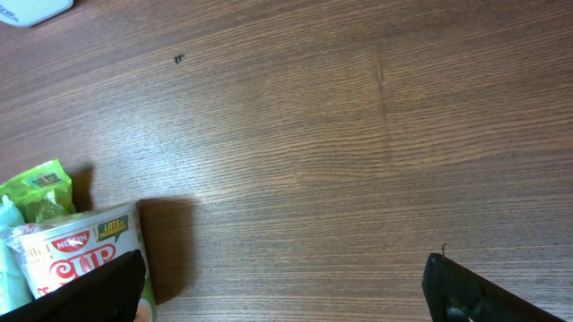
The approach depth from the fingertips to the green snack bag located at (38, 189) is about 172 mm.
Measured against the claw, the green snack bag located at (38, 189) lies left.
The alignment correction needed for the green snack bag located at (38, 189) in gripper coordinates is 242 mm to the left and 72 mm down.
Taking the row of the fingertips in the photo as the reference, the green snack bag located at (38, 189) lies above it.
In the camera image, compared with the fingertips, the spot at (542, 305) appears lower.
